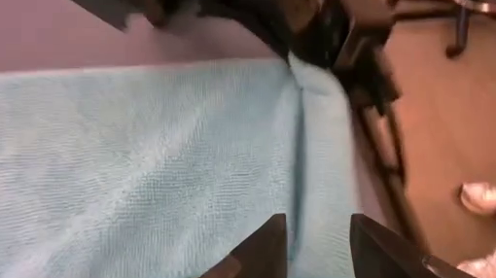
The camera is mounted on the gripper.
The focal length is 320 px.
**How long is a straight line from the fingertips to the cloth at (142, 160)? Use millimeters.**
125 mm

